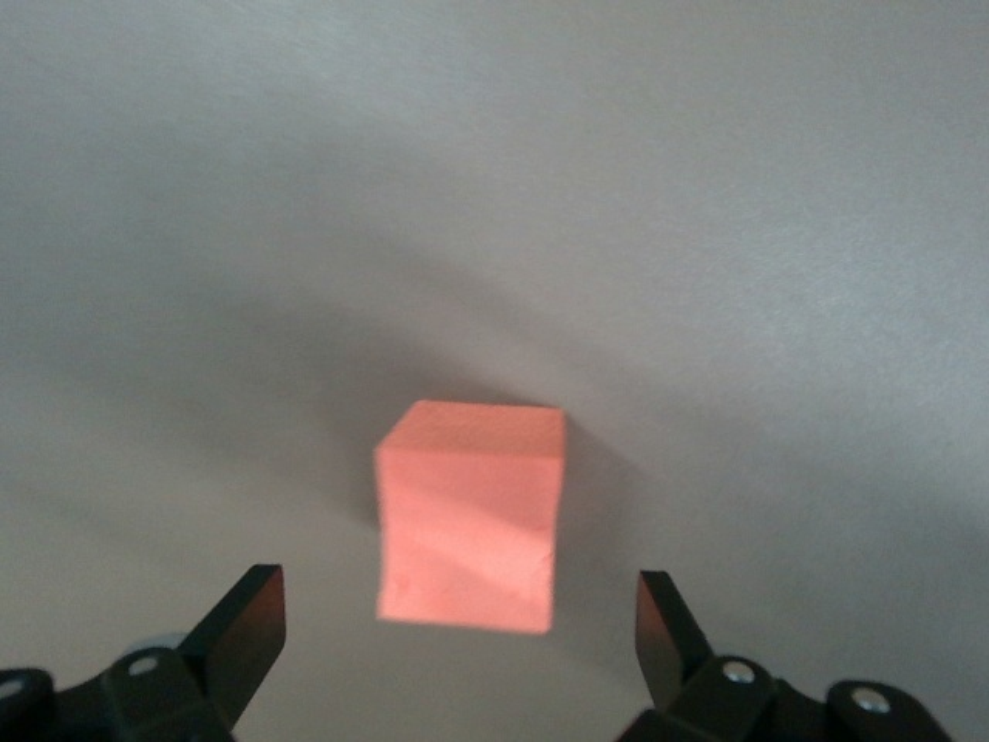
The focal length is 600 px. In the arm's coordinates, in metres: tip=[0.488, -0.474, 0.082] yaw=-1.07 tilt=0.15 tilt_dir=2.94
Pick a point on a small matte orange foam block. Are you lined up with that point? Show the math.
Small matte orange foam block: pixel (469, 472)
Spot straight below the gripper: (476, 550)
Error right in the image ≈ -0.003 m
Error up in the image ≈ 0.027 m
Image right, in the arm's axes = (cos(yaw), sin(yaw)) = (cos(-1.07), sin(-1.07)) = (0.480, -0.877)
Image up, in the arm's axes = (-sin(yaw), cos(yaw)) = (0.877, 0.480)
Move = error right * image right + error up * image up = -0.003 * (0.480, -0.877) + 0.027 * (0.877, 0.480) = (0.022, 0.016) m
Goal = tip + move = (0.488, -0.474) + (0.022, 0.016) = (0.510, -0.458) m
Length of the move = sqrt(0.022^2 + 0.016^2) = 0.027 m
Lined up (within 0.02 m)? 0.027 >= 0.02, so no
